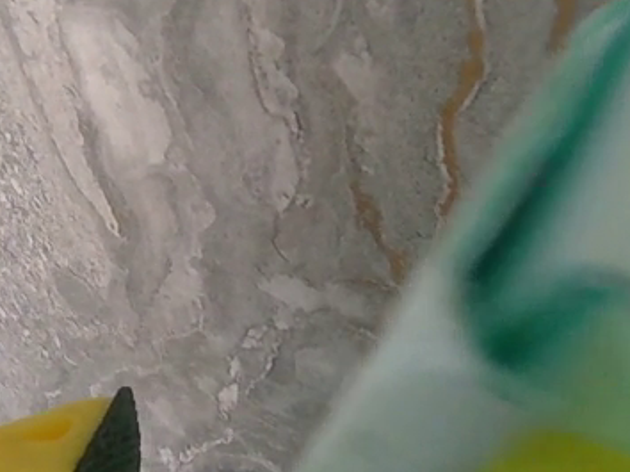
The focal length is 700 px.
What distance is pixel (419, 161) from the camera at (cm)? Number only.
7.8
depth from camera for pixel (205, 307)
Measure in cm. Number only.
11.2
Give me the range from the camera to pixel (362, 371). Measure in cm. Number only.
10.1
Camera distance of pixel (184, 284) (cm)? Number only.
11.2
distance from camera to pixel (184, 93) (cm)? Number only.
8.9
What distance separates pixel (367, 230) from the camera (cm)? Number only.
8.7
